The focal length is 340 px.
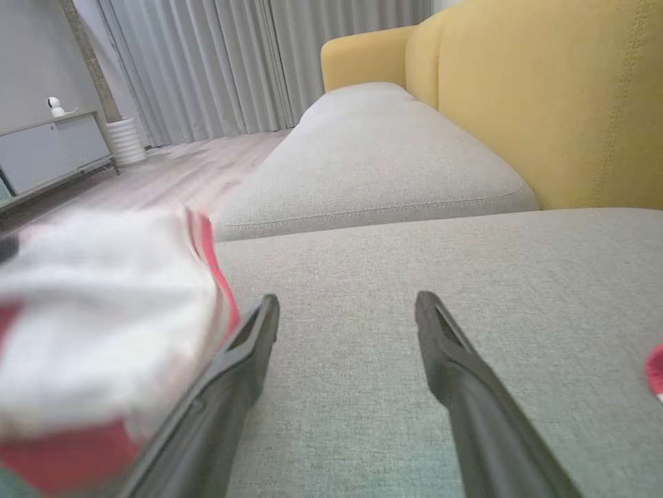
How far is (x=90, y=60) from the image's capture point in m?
2.81

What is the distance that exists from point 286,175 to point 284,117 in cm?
317.3

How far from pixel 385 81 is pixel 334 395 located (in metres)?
2.52

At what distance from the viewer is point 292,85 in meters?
3.44

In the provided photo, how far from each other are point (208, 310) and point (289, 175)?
0.53 m

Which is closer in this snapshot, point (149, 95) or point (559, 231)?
point (559, 231)

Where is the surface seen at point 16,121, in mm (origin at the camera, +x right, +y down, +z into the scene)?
(-2159, -876, 2382)

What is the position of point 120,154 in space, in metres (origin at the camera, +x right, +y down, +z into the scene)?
(-1.769, -0.788, 2.950)

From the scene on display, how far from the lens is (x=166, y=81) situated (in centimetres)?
350.8

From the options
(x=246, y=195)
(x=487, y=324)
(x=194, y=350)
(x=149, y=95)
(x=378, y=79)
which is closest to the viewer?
(x=194, y=350)

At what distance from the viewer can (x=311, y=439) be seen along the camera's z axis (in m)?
0.16

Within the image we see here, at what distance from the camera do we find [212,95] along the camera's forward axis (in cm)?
353.8

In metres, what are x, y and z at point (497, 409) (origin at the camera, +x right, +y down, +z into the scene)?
(0.032, 0.031, 0.062)

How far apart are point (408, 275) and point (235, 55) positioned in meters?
3.72

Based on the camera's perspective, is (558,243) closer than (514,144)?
Yes

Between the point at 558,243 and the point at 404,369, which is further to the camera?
the point at 558,243

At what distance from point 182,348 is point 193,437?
4.03 inches

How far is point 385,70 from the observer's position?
98.58 inches

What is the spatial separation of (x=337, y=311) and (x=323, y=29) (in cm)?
359.6

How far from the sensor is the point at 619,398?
6.13 inches

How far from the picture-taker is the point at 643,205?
45.1 centimetres

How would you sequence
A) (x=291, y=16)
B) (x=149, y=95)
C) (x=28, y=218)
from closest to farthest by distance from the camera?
(x=28, y=218)
(x=291, y=16)
(x=149, y=95)

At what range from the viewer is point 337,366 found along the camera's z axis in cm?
19.8
